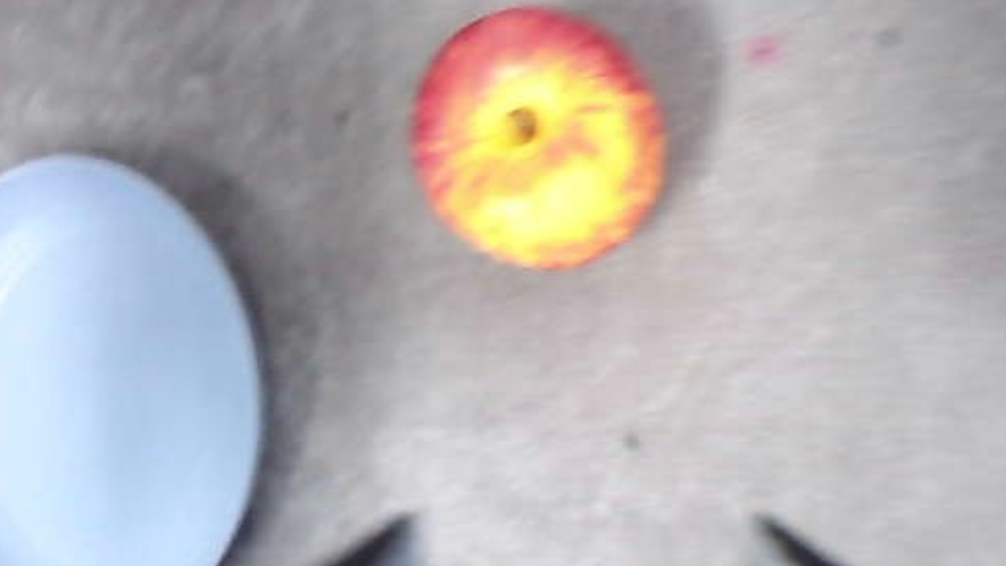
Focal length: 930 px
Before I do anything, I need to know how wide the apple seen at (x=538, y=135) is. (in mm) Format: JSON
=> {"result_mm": 71}
